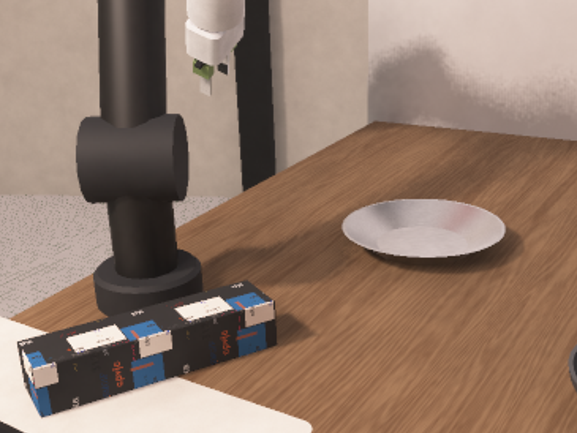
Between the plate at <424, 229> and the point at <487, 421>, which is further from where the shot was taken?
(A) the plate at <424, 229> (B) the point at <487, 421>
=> A
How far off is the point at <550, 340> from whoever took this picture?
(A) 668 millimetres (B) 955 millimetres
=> A
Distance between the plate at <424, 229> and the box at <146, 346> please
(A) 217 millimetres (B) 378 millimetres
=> B
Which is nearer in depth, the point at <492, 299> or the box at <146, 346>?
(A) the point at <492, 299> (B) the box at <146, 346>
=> B
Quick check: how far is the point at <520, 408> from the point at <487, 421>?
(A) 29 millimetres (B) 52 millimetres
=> A
